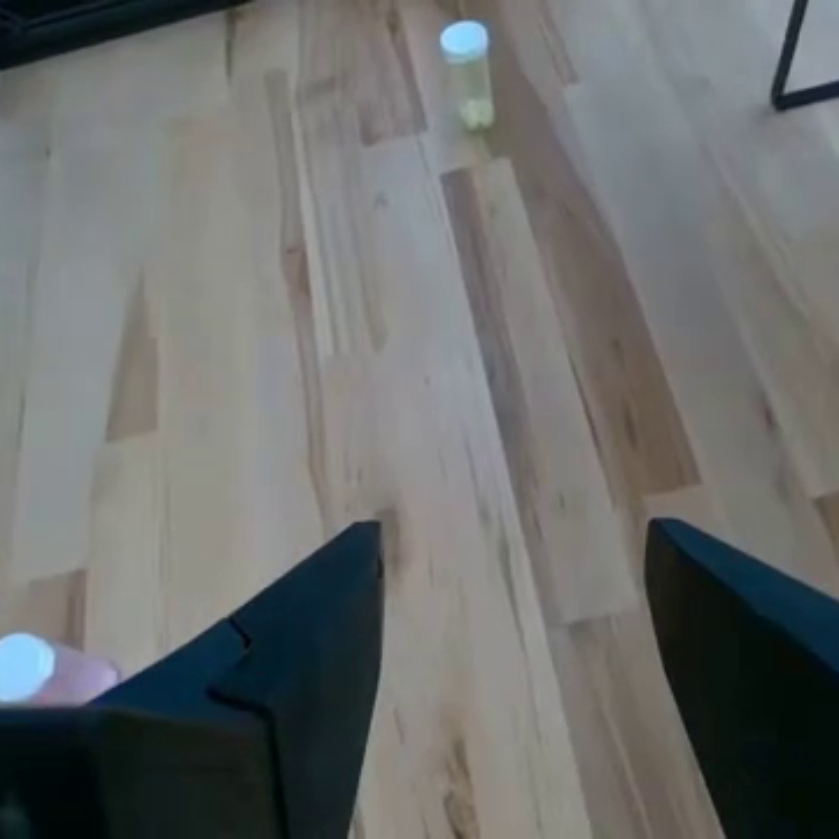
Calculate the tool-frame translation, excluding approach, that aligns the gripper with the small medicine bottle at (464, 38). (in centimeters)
0.7 centimeters left, then 11.1 centimeters up.
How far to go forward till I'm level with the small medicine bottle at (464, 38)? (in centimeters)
37.9 centimeters.
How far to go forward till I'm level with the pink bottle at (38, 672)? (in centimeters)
14.8 centimeters.
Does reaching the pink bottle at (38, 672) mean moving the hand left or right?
Left.
